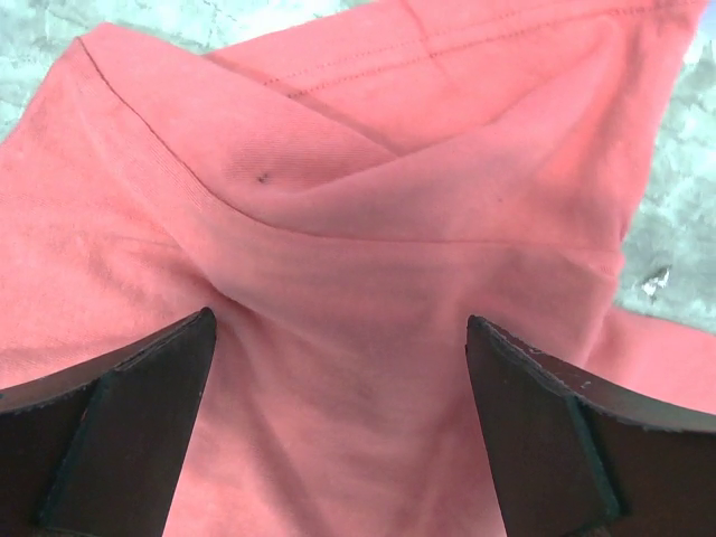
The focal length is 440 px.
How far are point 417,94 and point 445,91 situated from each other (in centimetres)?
1.0

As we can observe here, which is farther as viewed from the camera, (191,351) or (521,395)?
(191,351)

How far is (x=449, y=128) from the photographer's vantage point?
156 millimetres

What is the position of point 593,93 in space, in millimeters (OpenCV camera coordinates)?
(86, -64, 157)

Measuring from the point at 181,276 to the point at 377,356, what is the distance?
0.07m

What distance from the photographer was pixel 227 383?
159 mm

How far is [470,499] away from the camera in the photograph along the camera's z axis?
0.578ft

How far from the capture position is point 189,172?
0.14 m

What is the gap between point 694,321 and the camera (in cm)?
18.6

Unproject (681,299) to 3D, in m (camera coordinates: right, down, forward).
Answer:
(0.138, 0.012, 0.183)

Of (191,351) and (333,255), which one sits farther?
(333,255)

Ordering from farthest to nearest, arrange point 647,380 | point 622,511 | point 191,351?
point 647,380 > point 191,351 > point 622,511

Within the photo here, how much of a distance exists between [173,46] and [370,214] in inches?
3.25

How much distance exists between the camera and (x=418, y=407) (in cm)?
16.7

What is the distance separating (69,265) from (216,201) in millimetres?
54

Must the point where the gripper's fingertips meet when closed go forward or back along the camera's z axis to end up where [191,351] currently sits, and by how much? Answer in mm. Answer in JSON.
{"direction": "back", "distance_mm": 20}

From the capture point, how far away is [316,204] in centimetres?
14.7

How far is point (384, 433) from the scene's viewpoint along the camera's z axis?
0.17 metres

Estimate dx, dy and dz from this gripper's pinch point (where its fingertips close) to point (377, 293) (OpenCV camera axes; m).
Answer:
(0.013, -0.010, 0.007)

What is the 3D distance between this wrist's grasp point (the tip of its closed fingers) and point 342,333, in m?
0.009

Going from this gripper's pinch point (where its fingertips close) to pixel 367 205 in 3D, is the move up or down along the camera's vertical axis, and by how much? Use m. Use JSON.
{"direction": "up", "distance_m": 0.040}

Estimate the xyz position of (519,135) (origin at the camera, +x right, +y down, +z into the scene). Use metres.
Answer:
(0.058, -0.048, 0.154)

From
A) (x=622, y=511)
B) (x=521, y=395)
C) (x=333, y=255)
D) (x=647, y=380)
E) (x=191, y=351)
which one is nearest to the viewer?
(x=622, y=511)

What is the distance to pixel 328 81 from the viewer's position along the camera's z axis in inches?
5.79

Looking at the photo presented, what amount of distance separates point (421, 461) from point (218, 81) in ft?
0.52

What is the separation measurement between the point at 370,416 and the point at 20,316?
0.415 ft

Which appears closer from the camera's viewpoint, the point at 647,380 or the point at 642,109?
the point at 642,109
